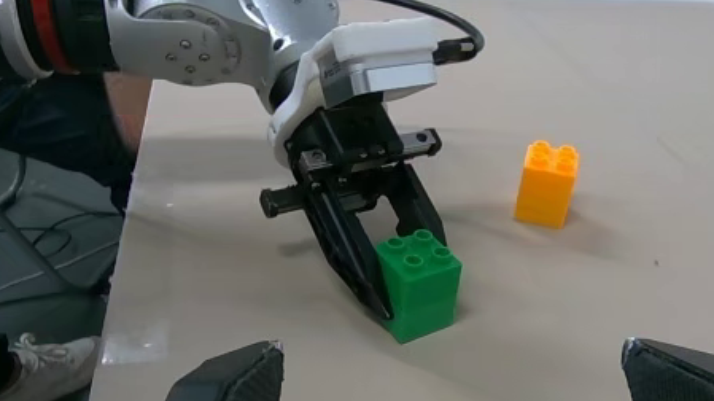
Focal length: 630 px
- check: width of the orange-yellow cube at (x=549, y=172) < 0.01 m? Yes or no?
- No.
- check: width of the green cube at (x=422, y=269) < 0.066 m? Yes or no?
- Yes.
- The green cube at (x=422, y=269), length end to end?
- ~0.047 m.
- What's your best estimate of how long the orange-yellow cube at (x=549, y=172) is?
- ~0.045 m.
